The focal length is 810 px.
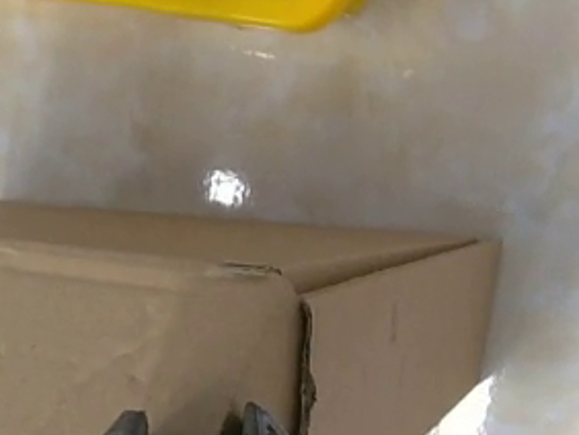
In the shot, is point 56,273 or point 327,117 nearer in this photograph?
point 56,273

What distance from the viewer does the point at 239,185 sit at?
37.1 centimetres

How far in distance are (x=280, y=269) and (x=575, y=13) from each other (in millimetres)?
201

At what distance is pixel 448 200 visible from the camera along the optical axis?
0.332 m

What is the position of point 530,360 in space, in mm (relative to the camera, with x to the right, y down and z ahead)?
(94, 56, 319)

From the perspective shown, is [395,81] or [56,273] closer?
[56,273]

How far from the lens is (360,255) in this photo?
0.673 feet

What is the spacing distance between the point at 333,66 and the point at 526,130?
0.084m

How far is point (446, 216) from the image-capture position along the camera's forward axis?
332 millimetres

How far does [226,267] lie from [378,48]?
208mm

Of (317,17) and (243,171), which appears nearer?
(317,17)

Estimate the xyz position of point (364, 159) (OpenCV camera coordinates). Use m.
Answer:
(0.031, -0.024, 0.347)

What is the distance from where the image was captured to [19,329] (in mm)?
170

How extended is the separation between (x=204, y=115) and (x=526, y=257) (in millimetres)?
157

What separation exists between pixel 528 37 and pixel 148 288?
215mm

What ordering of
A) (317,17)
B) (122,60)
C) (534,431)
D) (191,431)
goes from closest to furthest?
(191,431) < (317,17) < (534,431) < (122,60)

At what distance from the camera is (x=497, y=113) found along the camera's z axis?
1.064ft

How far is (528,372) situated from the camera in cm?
31.9

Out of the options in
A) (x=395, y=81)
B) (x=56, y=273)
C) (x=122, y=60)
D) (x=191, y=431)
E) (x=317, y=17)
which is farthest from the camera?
(x=122, y=60)

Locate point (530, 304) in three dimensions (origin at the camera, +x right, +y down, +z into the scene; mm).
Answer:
(93, 34, 319)

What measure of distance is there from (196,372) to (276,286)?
0.023 meters

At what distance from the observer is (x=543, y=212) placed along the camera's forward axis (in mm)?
317

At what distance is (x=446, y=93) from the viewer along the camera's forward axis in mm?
333
